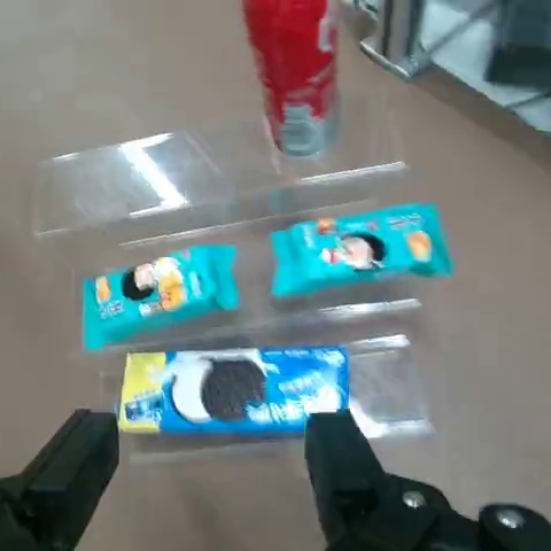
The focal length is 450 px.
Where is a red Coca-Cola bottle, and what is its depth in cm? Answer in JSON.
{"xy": [292, 33], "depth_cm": 23.5}
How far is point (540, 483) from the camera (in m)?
0.344
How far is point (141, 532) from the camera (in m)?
0.388
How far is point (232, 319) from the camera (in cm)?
44.1
